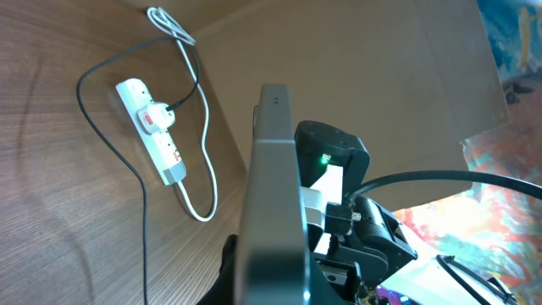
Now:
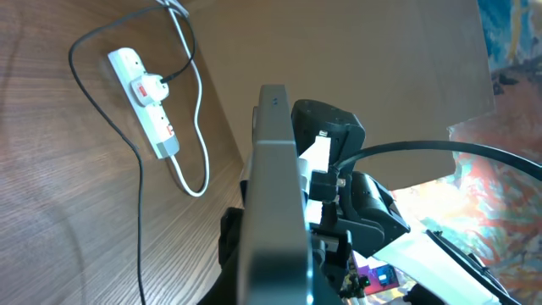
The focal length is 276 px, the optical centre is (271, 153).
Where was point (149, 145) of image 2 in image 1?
[156, 172]
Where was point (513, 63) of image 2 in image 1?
[526, 71]
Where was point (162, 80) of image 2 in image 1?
[168, 108]
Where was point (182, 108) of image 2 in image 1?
[189, 133]
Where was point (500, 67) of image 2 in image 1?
[513, 76]
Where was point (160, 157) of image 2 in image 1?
[167, 183]
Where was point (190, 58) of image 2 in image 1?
[195, 83]
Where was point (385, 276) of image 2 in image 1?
[407, 298]
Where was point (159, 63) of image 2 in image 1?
[166, 91]
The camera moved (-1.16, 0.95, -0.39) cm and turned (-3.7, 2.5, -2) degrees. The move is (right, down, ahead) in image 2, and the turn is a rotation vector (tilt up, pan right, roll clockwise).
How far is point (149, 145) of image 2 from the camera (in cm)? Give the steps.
Match in image 1: (156, 172)
Lens distortion: small
Corrected for the turn = (156, 172) rotated by (3.7, -2.5, 2) degrees = (142, 150)
Parallax in x = 142 - 149 = -7 px, too small to triangulate
Depth: about 49.6 cm
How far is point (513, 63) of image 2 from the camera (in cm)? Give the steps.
Match in image 1: (526, 71)
Lens distortion: small
Corrected for the turn = (526, 71) rotated by (3.7, -2.5, 2) degrees = (512, 63)
Parallax in x = 512 - 513 = -1 px, too small to triangulate
Depth: about 205.3 cm
